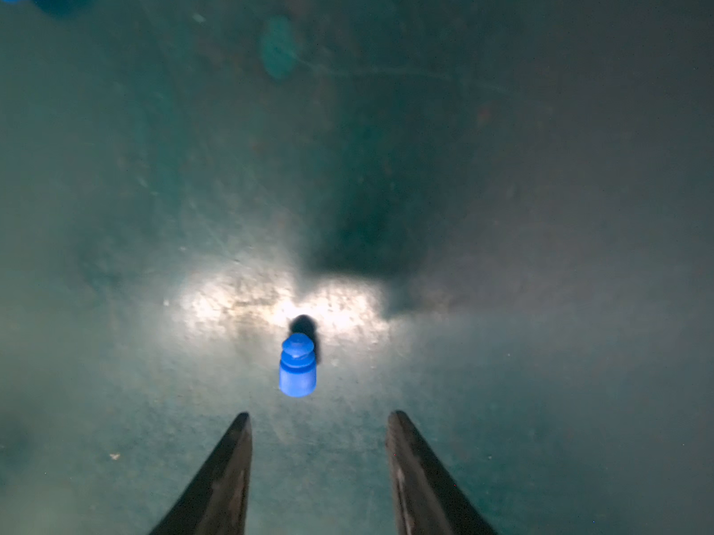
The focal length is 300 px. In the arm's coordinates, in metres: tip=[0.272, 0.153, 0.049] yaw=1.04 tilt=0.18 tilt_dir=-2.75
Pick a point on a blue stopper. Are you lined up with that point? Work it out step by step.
Blue stopper: at (298, 377)
Where the gripper would land: (330, 355)
Offset right in the picture ≈ -0.012 m
Offset up in the picture ≈ -0.005 m
Picture right, in the arm's axes = (cos(yaw), sin(yaw)) = (cos(1.04), sin(1.04)) = (0.506, 0.862)
Picture up, in the arm's axes = (-sin(yaw), cos(yaw)) = (-0.862, 0.506)
Move = offset right * picture right + offset up * picture up = -0.012 * (0.506, 0.862) + (-0.005) * (-0.862, 0.506) = (-0.002, -0.013) m
New position = tip + move = (0.272, 0.153) + (-0.002, -0.013) = (0.270, 0.140) m
Distance to move = sqrt((-0.002)^2 + (-0.013)^2) = 0.013 m
Lined up (within 0.02 m)? 0.013 < 0.02, so yes
